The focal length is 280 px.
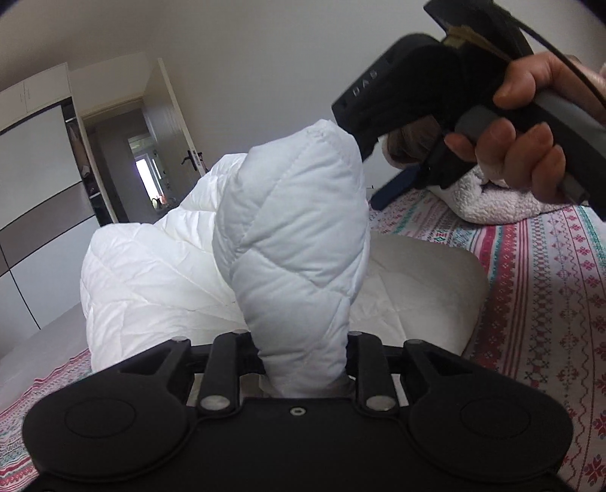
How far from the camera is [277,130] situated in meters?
1.52

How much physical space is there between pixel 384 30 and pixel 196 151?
1652 millimetres

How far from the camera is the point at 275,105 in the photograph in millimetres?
1436

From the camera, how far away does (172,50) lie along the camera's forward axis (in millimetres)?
1693

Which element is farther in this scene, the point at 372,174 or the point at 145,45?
the point at 145,45

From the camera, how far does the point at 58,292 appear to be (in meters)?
1.48

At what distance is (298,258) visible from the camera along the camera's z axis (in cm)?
9.1

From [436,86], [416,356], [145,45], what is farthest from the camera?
[145,45]

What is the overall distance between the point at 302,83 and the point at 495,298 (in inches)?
55.37

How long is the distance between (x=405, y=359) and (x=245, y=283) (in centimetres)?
6.2

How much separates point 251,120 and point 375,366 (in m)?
1.78

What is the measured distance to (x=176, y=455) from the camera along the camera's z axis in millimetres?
41

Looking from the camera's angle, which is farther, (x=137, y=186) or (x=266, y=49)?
(x=137, y=186)

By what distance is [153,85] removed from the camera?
78.39 inches

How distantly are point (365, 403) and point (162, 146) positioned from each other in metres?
2.89

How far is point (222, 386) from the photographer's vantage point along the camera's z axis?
68 millimetres

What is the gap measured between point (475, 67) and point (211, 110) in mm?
2018

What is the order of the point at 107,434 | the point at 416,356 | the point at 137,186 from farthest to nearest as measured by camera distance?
the point at 137,186 → the point at 416,356 → the point at 107,434

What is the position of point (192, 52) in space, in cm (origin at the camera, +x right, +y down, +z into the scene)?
(-76.6, -150.3, 157.3)

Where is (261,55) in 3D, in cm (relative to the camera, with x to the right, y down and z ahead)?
(-19.0, -112.7, 128.0)

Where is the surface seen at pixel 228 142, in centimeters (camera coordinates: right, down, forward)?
(-47.0, -79.0, 181.8)

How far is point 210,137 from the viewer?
1909 millimetres

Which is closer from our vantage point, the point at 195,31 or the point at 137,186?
the point at 195,31
